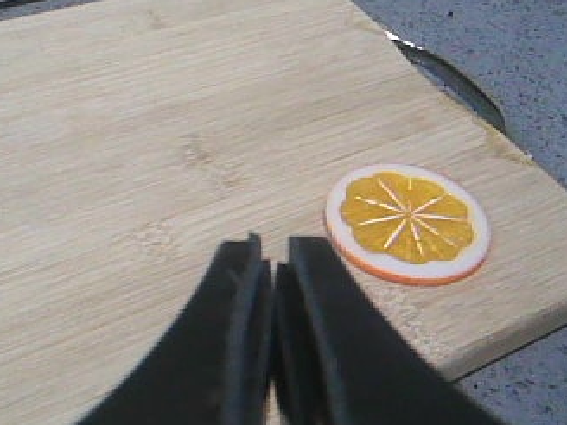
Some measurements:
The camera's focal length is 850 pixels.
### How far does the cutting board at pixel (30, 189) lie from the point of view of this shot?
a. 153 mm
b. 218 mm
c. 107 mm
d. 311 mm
d

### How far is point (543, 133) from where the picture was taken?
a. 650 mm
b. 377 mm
b

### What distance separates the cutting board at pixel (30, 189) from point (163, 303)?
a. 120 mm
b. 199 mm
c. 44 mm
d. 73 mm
d

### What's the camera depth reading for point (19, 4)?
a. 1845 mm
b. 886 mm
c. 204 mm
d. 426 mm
d

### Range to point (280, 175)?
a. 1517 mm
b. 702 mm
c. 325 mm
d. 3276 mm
c

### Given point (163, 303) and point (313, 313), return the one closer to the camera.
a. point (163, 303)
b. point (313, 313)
b

